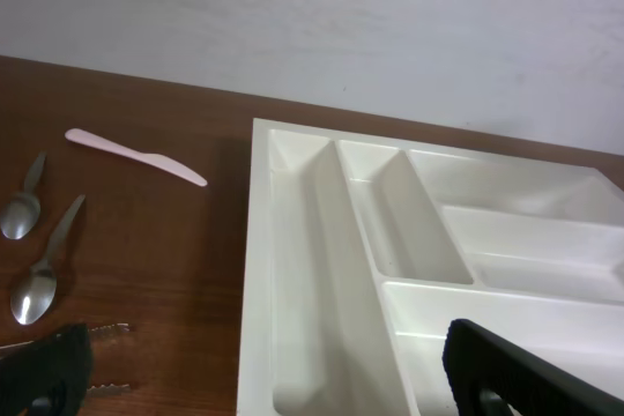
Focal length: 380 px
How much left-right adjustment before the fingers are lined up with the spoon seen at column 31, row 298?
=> It's 16.0 cm left.
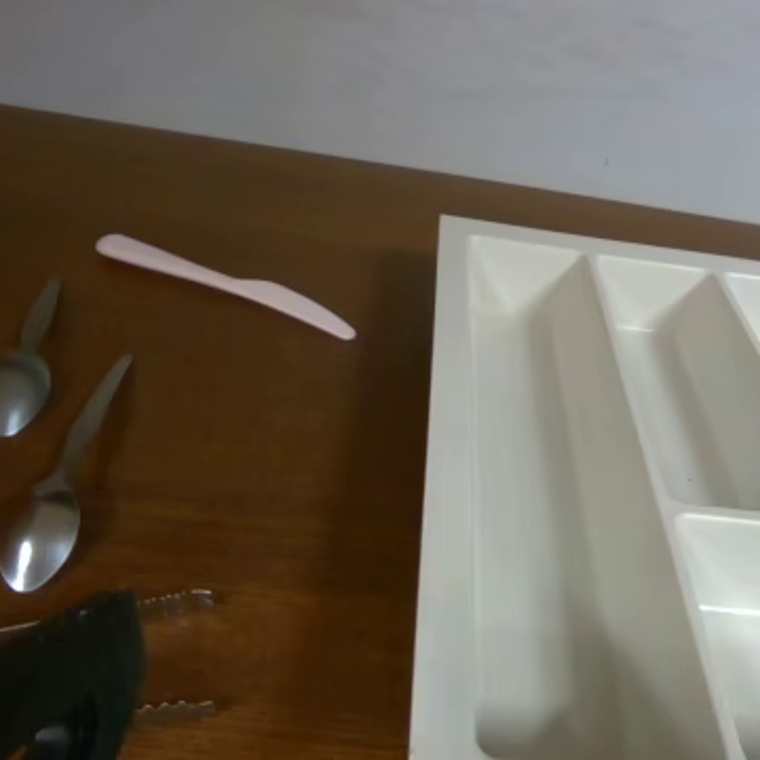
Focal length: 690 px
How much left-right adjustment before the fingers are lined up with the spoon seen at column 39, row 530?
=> It's 16.1 cm left.
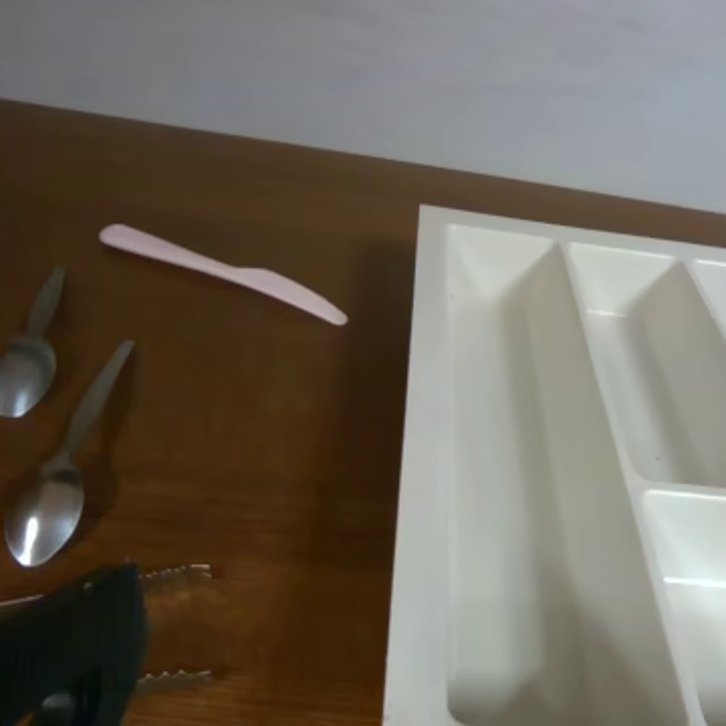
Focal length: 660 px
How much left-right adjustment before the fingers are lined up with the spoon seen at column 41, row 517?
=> It's 16.1 cm left.
